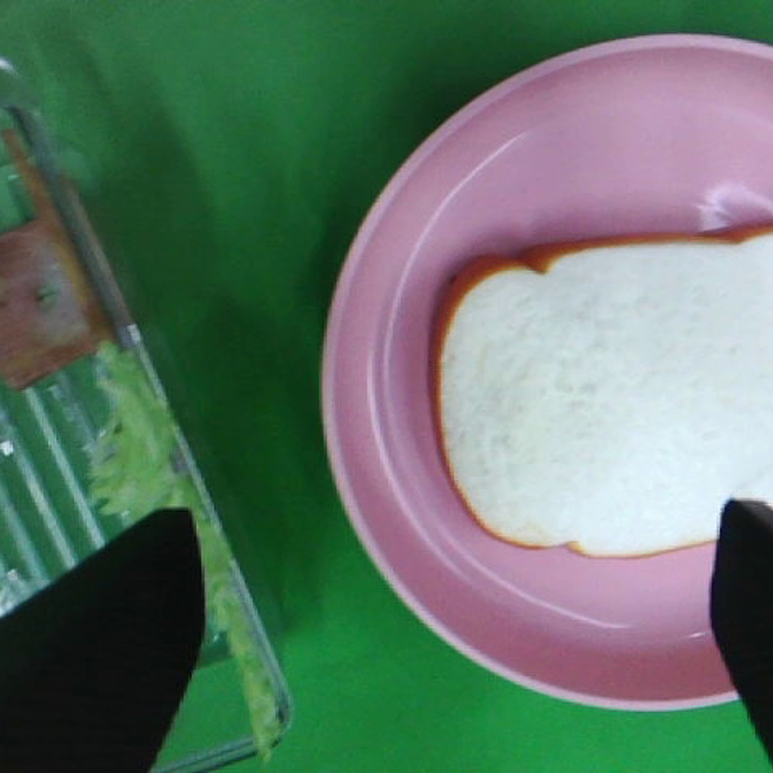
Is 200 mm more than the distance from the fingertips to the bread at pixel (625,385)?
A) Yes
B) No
A
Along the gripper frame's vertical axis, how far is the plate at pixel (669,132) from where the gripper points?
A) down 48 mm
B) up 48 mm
B
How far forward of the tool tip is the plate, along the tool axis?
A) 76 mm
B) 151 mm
B
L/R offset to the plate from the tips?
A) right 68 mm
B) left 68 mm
A
